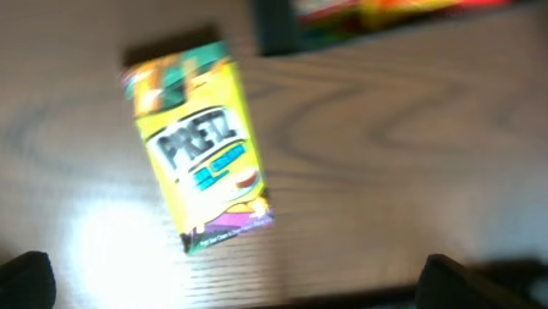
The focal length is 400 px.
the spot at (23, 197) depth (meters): 0.28
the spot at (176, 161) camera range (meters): 0.28
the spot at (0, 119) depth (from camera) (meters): 0.26
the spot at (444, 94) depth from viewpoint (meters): 0.39
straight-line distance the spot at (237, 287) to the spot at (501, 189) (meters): 0.29
